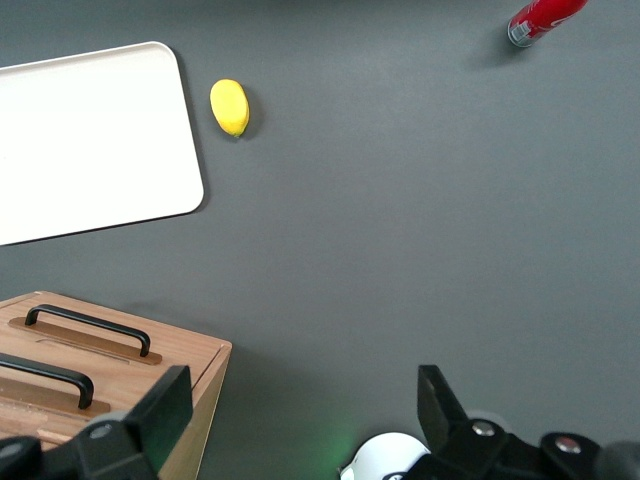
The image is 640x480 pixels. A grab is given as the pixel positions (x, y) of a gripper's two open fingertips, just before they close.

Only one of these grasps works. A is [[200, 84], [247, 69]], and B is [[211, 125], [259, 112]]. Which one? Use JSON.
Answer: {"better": "B", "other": "slips"}

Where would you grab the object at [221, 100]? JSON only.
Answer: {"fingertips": [[210, 115], [255, 106]]}

